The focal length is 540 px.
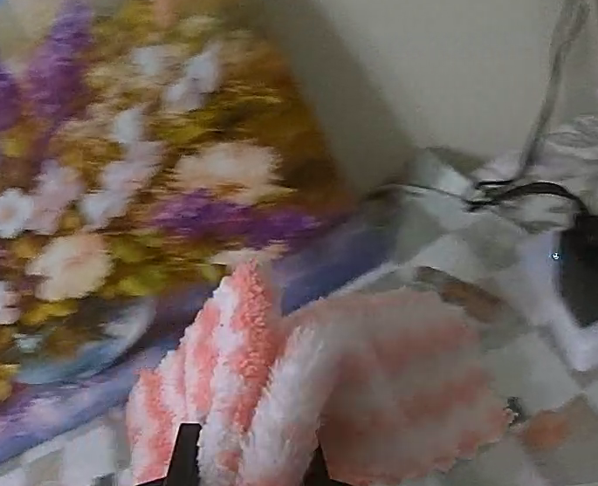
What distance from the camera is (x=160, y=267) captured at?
0.44 m

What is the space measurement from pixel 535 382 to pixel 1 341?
0.45 metres

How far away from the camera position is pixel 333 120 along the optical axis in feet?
1.69

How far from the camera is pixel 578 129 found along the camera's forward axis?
51.6cm

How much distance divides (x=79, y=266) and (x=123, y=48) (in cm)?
18.6

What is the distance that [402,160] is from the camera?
554mm

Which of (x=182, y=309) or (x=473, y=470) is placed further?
(x=182, y=309)

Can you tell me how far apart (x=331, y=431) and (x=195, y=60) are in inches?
13.47

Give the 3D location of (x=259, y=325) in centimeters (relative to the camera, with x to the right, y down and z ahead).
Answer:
(-0.8, 1.7, 10.7)

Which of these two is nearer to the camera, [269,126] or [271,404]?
[271,404]

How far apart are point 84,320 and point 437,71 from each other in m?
0.41

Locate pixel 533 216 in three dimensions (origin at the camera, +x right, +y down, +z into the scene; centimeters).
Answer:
(21.5, -2.8, 45.9)

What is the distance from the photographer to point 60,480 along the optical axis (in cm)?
43.7

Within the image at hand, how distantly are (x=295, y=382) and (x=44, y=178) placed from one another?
1.208 feet

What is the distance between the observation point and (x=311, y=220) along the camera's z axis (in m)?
0.46

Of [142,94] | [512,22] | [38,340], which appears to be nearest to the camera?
[142,94]

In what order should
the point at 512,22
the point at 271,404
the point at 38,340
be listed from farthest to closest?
the point at 512,22, the point at 38,340, the point at 271,404

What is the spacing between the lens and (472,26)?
49.0 cm

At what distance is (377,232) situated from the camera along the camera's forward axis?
0.52 m

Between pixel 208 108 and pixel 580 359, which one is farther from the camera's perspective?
pixel 208 108

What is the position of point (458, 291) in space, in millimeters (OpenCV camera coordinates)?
(132, 38, 427)

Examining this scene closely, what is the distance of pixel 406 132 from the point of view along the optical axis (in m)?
0.54

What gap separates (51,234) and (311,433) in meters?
0.38
